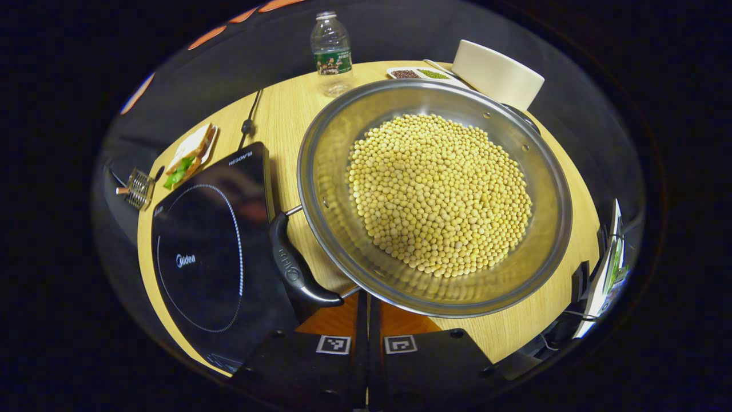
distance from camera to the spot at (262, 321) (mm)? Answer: 98mm.
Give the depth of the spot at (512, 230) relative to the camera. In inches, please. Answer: 5.9in.
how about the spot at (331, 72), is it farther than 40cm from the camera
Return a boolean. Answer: False
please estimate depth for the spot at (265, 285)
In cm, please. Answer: 11.0cm.
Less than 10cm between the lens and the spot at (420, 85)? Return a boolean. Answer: False
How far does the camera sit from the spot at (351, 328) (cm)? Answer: 7.8cm.
